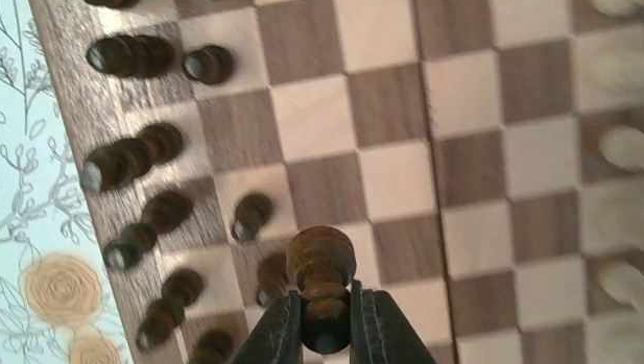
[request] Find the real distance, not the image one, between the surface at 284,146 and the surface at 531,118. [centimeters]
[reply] 9.9 cm.
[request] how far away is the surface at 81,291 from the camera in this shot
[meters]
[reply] 0.224 m.
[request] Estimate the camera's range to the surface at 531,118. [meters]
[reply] 0.176 m.
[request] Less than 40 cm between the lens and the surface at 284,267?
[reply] Yes.
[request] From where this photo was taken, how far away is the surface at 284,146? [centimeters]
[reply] 17.9 cm.
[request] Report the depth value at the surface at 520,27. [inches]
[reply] 6.6 in.
